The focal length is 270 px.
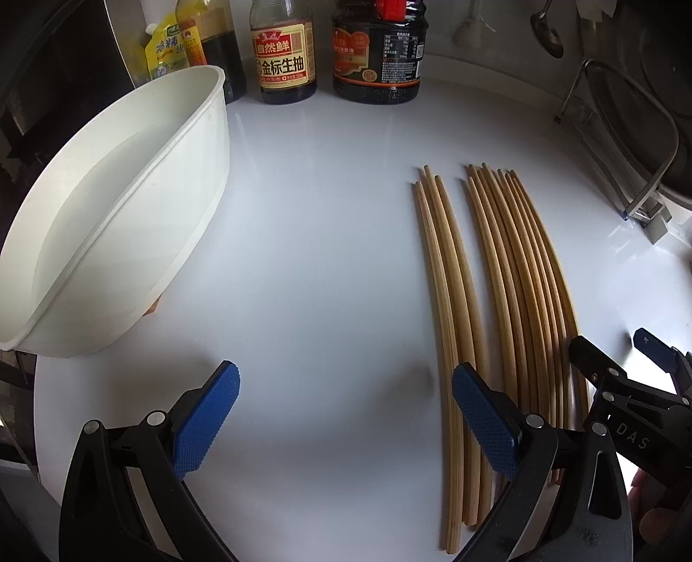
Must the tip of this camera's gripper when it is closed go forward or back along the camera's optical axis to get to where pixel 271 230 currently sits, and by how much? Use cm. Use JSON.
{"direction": "forward", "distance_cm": 3.2}

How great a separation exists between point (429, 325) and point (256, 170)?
17.1 centimetres

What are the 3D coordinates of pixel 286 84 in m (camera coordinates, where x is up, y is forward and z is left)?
(0.216, 0.216, 0.063)

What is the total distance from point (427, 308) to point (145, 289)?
15.6 centimetres

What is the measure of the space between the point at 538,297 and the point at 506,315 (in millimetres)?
32

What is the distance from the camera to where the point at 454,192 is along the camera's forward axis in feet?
0.58

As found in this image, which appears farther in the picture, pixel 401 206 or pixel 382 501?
pixel 401 206

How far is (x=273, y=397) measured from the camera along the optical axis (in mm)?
121

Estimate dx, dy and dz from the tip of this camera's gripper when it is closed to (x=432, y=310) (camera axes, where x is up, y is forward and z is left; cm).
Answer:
(2.3, 0.9, -4.7)

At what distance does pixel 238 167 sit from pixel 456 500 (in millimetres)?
272

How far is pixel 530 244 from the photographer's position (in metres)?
0.15

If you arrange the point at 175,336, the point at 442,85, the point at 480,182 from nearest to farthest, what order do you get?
the point at 175,336
the point at 480,182
the point at 442,85

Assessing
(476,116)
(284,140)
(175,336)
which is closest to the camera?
(175,336)

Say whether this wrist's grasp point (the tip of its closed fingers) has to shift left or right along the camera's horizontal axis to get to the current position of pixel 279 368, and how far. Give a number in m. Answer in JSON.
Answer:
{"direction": "left", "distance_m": 0.034}

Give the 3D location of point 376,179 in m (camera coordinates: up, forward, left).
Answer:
(0.080, 0.182, -0.022)

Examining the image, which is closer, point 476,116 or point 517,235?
point 517,235

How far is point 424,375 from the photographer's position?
0.12 metres

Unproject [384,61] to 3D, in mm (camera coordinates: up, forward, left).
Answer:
(221, 185, -37)

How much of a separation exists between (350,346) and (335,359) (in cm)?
1.0

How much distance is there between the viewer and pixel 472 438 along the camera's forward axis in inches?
4.26

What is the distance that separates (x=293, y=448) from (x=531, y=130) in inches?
16.23

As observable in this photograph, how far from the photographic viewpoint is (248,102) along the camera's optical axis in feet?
0.82

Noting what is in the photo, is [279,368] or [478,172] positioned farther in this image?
[478,172]

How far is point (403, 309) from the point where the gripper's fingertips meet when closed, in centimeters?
4.0

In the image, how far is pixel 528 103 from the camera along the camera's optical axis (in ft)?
0.92

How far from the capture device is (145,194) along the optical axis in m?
0.08

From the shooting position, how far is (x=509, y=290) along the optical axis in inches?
5.52
